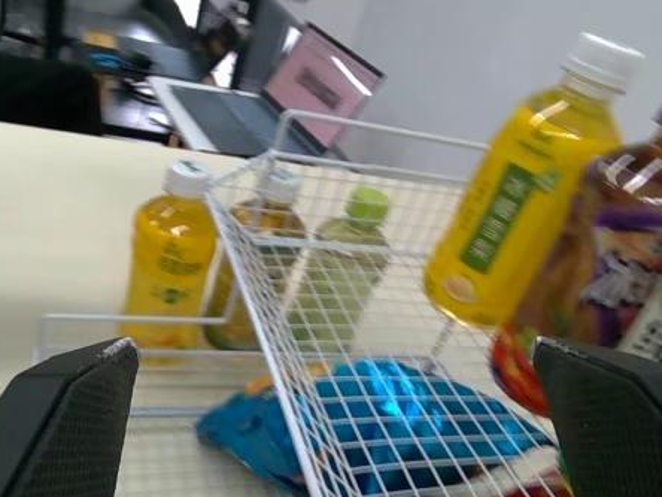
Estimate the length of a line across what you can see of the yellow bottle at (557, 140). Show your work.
True size ~ 14.4 cm
Edge pixels: (448, 314), (618, 45)
Apparent size = sqrt((618 - 448)**2 + (314 - 45)**2) = 318 px
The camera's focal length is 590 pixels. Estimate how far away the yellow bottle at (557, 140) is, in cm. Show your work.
Depth = focal length * true size / apparent size = 590 * 14.4 / 318 = 26.7 cm
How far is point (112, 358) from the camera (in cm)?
8.8
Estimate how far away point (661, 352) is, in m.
0.199
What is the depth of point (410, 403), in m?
0.321
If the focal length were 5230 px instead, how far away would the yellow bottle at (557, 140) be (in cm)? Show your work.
Depth = focal length * true size / apparent size = 5230 * 14.4 / 318 = 236.8 cm
